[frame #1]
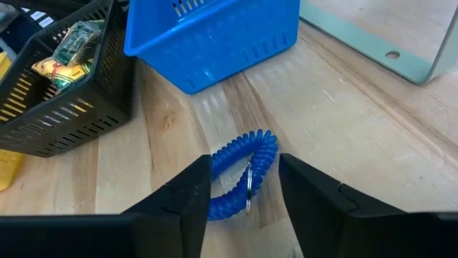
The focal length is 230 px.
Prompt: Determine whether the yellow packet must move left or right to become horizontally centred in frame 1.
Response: Right.

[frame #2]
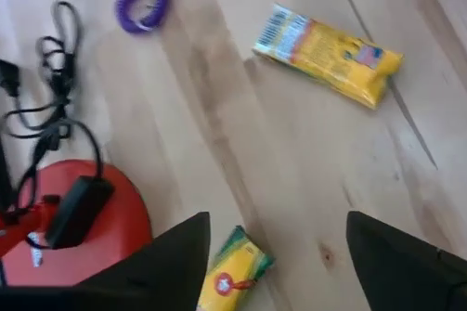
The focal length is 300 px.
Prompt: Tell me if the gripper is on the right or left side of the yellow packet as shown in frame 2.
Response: Left.

